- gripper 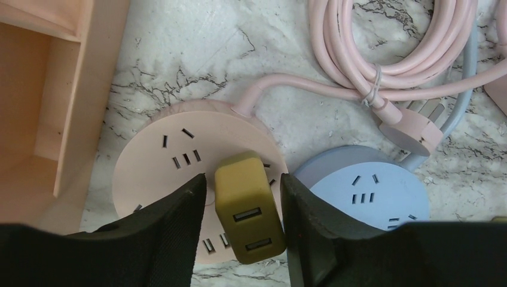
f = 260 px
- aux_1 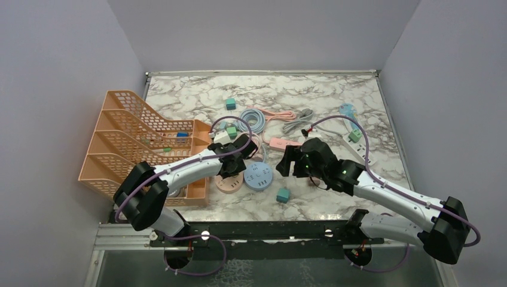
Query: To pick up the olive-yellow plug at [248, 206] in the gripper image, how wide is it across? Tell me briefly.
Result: Approximately 2.7 centimeters.
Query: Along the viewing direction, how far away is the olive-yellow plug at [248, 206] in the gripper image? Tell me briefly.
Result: Maybe 11.9 centimeters.
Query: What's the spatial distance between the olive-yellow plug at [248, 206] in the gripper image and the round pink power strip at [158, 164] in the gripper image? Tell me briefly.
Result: About 6.2 centimeters.
